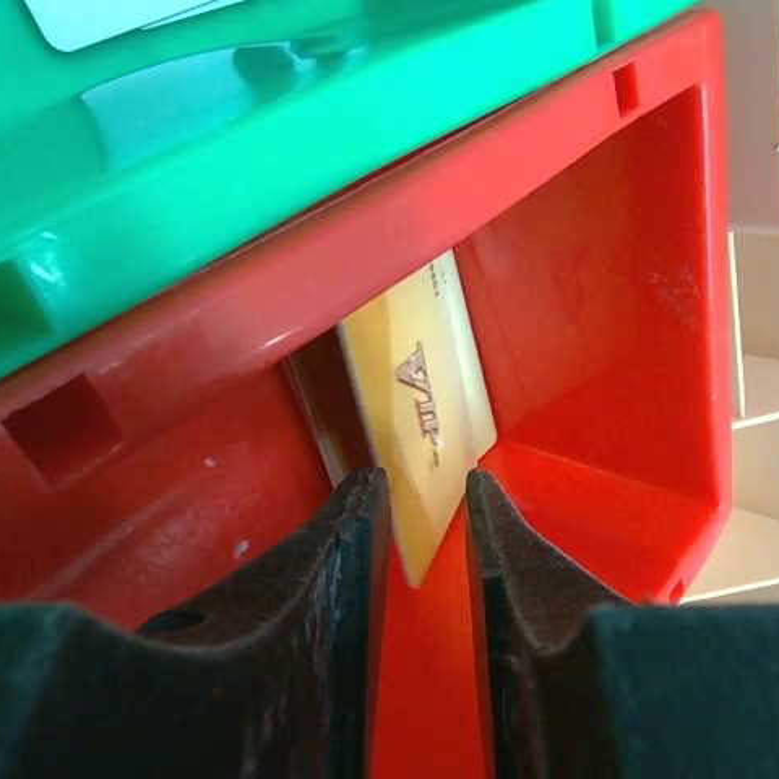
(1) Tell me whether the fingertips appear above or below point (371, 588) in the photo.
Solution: The fingertips appear above point (371, 588) in the photo.
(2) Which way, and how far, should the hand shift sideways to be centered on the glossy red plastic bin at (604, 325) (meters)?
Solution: The left/right gap between the gripper fingers and the glossy red plastic bin at (604, 325) measures 0.041 m right.
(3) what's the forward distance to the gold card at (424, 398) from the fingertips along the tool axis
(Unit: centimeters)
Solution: The approach-axis offset between the TCP and the gold card at (424, 398) is 3.3 cm.
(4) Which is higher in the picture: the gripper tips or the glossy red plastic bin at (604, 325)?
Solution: In the picture, the glossy red plastic bin at (604, 325) appears higher than the gripper tips.
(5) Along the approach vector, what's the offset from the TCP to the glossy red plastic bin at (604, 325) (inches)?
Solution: Counting only the direction the gripper points, the glossy red plastic bin at (604, 325) is ahead of the jaw tips by 1.4 in.
